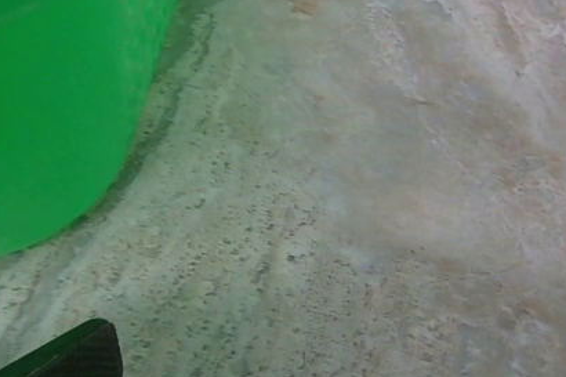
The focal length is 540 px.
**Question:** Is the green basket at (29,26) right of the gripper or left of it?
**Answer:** left

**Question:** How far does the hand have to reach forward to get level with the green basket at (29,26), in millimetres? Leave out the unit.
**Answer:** 10

